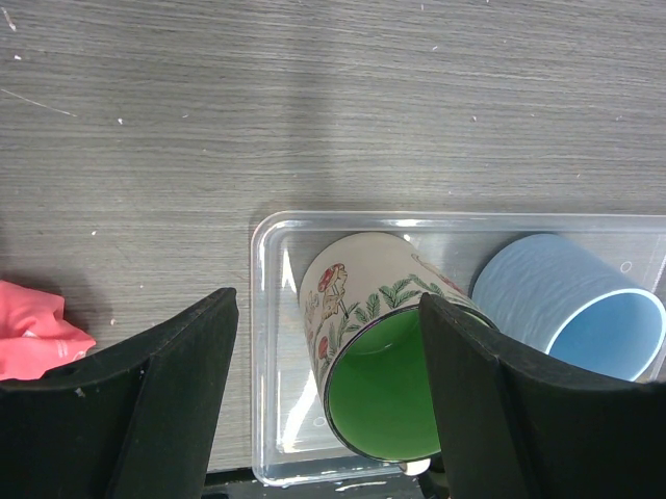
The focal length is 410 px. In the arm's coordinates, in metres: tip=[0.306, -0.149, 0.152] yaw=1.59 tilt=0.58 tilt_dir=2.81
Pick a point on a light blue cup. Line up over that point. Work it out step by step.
Light blue cup: at (567, 301)
Going straight down, the gripper lands at: (286, 210)
Offset right in the picture ≈ 0.163 m
Offset up in the picture ≈ -0.046 m
Picture right, in the arm's axes = (cos(yaw), sin(yaw)) = (cos(1.59), sin(1.59)) = (-0.019, 1.000)
Picture up, in the arm's axes = (-sin(yaw), cos(yaw)) = (-1.000, -0.019)
Move = offset right * picture right + offset up * picture up = 0.163 * (-0.019, 1.000) + (-0.046) * (-1.000, -0.019) = (0.043, 0.164) m
New position = tip + move = (0.306, -0.149) + (0.043, 0.164) = (0.349, 0.015) m
Distance to move = sqrt(0.043^2 + 0.164^2) = 0.170 m
Already lined up (within 0.02 m)? 0.170 >= 0.02, so no
